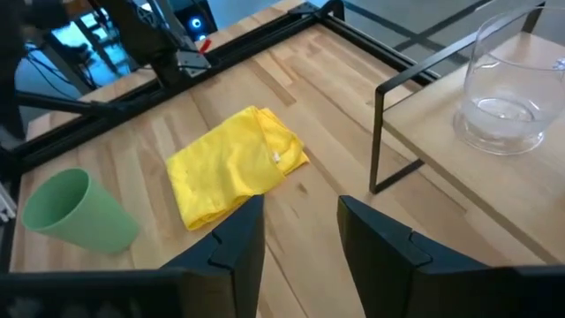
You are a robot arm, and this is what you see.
For the green cup at pixel (73, 212) to get to the yellow cloth at pixel (236, 162), it must be dragged across the image to the right.
The way the yellow cloth at pixel (236, 162) must go, vertically in the frame, to land at the green cup at pixel (73, 212) is down.
